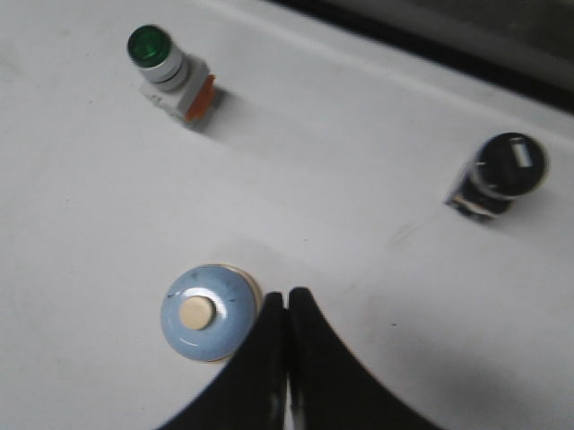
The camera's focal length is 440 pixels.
Of the point at x=223, y=376 and the point at x=477, y=194, the more distant from the viewpoint is the point at x=477, y=194.
Measured in 3D, the distance from the point at x=117, y=308 to the point at x=223, y=376 is 255 millimeters.
In the real scene, the point at x=158, y=150 and the point at x=438, y=327 are separated by 227 millimeters, point to point.
The estimated depth of the point at x=569, y=107 from the camera is 302 millimeters.
